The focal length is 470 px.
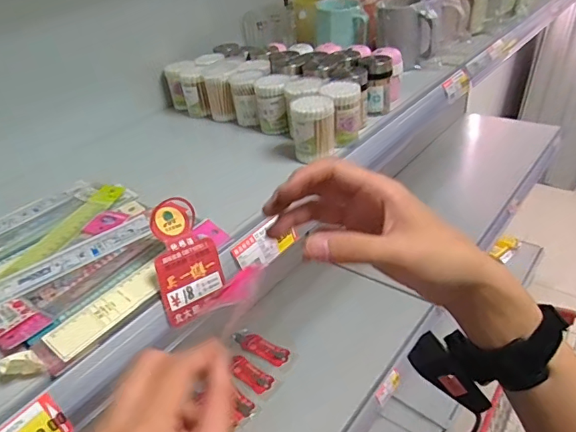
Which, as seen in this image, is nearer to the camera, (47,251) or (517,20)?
(47,251)

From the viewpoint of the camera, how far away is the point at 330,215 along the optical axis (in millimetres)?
370

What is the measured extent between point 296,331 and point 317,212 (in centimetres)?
79.1

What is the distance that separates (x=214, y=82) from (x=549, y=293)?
2103 millimetres

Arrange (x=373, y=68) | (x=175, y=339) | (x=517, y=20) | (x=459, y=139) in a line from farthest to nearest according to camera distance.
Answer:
(x=459, y=139) > (x=517, y=20) > (x=373, y=68) > (x=175, y=339)

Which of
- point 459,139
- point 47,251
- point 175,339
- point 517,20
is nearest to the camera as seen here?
point 175,339

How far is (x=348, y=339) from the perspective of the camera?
109.5cm

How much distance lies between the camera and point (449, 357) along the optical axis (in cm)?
35.9

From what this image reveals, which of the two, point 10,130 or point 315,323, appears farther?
point 315,323

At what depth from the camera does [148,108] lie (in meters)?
0.877

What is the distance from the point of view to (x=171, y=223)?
43.4 centimetres

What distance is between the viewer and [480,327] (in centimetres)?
34.3

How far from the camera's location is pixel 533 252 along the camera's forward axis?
89.05 inches

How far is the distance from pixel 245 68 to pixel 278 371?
685 mm

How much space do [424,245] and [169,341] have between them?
0.243m

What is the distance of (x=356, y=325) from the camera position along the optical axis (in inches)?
43.15

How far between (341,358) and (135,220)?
0.743m

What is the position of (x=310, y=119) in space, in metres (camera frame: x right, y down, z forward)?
(0.027, -0.116, 0.563)

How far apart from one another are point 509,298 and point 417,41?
637 millimetres

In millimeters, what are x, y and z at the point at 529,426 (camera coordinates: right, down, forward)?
(182, 159, 364)

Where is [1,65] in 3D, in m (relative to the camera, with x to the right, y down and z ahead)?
(-0.502, -0.264, 0.789)

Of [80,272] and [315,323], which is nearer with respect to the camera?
[80,272]

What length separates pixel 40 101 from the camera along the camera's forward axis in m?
0.830
